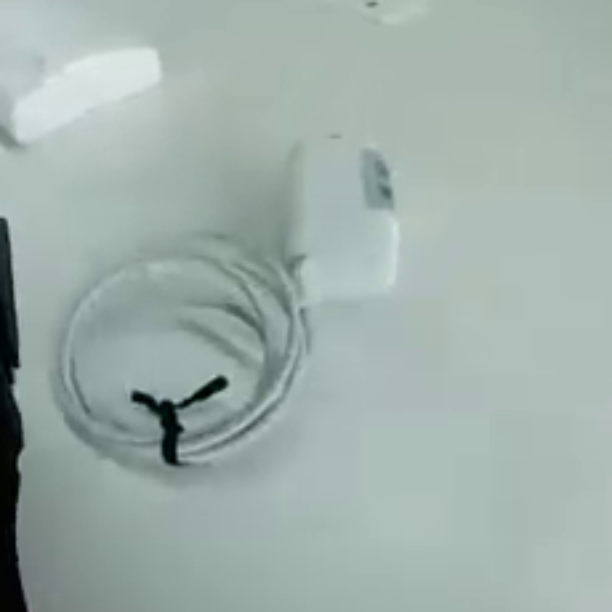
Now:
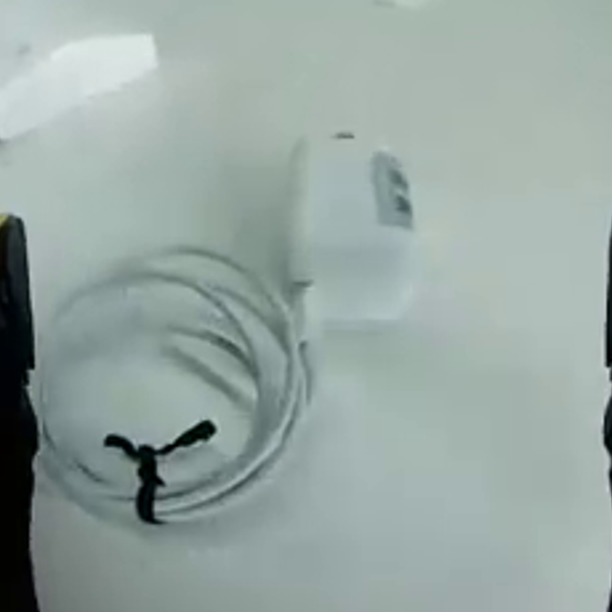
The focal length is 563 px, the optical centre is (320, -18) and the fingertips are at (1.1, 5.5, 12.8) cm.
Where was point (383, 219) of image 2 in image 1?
[369, 205]
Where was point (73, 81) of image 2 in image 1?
[86, 91]
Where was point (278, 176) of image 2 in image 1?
[276, 174]
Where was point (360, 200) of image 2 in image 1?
[350, 191]
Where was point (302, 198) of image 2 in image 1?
[299, 190]
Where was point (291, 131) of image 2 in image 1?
[288, 136]
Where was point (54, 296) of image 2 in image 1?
[79, 277]
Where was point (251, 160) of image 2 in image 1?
[251, 161]
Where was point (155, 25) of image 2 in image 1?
[157, 39]
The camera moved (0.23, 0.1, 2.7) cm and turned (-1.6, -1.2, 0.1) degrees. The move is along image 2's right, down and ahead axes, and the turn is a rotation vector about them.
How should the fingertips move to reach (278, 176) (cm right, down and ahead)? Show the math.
Match in image 1: (276, 174)
Lens distortion: small
Corrected for the turn = (276, 174) rotated by (1.6, 1.2, -0.1) degrees = (289, 156)
Parallax in y = 156 - 176 = -20 px
Pixels from centre = 156 - (-18) = 174 px
Depth = (focal length * move down - pixels from centre * move ahead) / parallax = (563 * 0.1 - 174 * 2.7) / (-20) = (56.3 - 469.8) / (-20) = -413.5 / (-20) = 20.7 cm
Right of the camera ≈ -1.6 cm
Down from the camera ≈ 7.5 cm
Offset = (right, down, depth) - fingertips = (-1.6, 7.5, 20.7) - (1.1, 5.5, 12.8) = (-2.7, 2.0, 7.9) cm
Between the fingers? no
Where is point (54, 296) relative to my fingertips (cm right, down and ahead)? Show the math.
Match in image 1: (79, 277)
Lens distortion: too large to triangulate
Depth by eye ≈ 14.2 cm
Right of the camera ≈ -8.3 cm
Down from the camera ≈ 9.9 cm
Offset = (right, down, depth) - fingertips = (-8.3, 9.9, 14.2) - (1.1, 5.5, 12.8) = (-9.4, 4.4, 1.4) cm
Between the fingers? no
